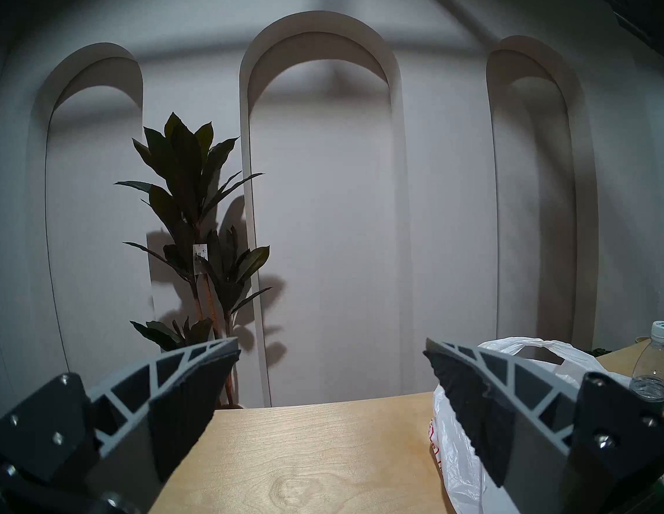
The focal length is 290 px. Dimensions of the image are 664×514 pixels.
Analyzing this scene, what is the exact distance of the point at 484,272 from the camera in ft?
4.806

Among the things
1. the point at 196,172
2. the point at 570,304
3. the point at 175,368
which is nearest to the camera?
the point at 175,368

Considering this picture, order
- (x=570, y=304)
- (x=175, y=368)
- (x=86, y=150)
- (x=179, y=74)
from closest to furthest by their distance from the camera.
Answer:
(x=175, y=368) → (x=179, y=74) → (x=86, y=150) → (x=570, y=304)

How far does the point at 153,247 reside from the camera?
1.317 meters

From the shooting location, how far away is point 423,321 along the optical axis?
1.459m

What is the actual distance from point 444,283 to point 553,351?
108.9 centimetres

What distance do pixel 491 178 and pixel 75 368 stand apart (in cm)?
271.2

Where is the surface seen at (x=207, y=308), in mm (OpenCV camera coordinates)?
(-570, 233, 1268)

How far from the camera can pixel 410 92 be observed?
4.487 feet

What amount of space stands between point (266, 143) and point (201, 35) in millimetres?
640

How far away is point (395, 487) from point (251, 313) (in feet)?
3.887

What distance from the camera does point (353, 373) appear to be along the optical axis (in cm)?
163.8

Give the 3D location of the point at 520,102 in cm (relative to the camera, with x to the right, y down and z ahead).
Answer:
(120.7, -100.1, 162.2)

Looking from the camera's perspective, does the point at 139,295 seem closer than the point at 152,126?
No

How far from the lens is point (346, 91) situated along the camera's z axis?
1.522 meters

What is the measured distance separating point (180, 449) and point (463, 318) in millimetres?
1612

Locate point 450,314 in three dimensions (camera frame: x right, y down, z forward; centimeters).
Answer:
(63.0, 30.4, 146.7)

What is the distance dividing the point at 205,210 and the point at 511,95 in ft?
6.314

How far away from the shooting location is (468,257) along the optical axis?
145.2 cm

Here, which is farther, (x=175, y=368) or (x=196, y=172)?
(x=196, y=172)

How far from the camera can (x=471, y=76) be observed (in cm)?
138.7

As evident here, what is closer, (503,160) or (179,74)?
(179,74)

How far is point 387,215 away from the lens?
1585 mm
